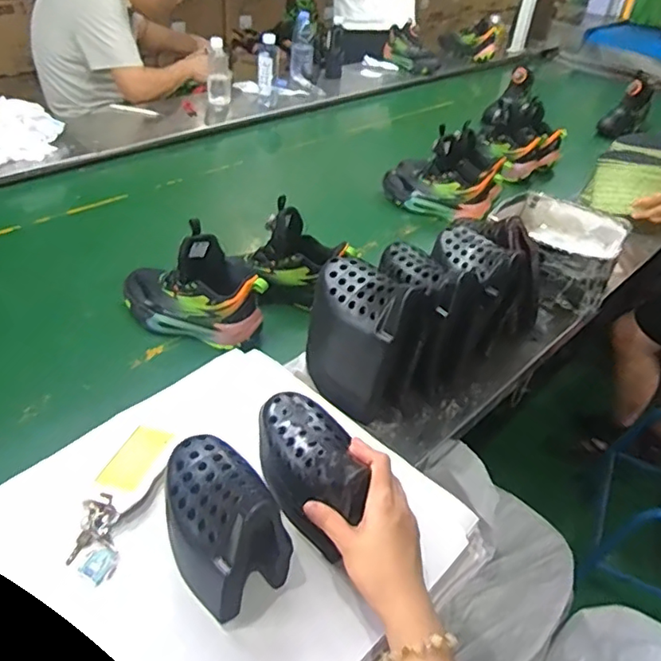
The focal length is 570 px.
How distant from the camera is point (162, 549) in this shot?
1.785ft

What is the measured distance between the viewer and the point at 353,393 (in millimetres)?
721

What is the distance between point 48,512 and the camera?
1.811 feet

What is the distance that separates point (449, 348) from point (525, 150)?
820mm

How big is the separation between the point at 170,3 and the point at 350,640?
178.4 cm

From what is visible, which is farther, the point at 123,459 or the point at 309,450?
the point at 123,459

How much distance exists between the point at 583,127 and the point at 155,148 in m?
2.00

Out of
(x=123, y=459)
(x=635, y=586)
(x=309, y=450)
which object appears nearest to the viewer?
(x=309, y=450)

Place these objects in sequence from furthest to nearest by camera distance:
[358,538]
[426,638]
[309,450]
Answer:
[309,450], [358,538], [426,638]

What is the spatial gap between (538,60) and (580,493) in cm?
178.6

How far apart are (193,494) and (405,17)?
6.389ft

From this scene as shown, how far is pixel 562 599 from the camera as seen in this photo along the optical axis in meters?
0.88

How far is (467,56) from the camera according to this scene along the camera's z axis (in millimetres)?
2105

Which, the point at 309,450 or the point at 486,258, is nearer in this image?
the point at 309,450

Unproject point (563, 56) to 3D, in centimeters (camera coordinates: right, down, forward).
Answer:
(100.6, -118.5, 245.8)

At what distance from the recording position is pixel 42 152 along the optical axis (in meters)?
1.24

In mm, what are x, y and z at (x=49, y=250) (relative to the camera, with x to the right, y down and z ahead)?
(-485, -138, 983)

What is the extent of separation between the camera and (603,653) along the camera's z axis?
929 millimetres

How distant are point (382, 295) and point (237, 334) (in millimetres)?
266

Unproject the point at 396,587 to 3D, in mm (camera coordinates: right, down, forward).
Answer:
(51, 199, 441)

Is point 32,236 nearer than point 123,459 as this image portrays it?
No

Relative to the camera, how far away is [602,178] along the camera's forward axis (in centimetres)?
119.5

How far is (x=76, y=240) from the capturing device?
3.346 ft
